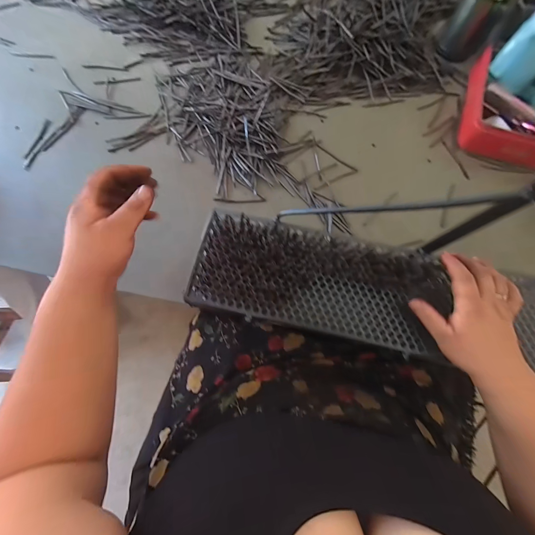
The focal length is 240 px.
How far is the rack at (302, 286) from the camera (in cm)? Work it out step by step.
Endpoints: (197, 254), (451, 313)
Physical size ≈ 35.9 cm
Size in the image = √((451 - 197)² + (313 - 254)²) = 261 px
Depth = focal length × physical size / size in the image = 240 × 35.9 / 261 = 33.0 cm
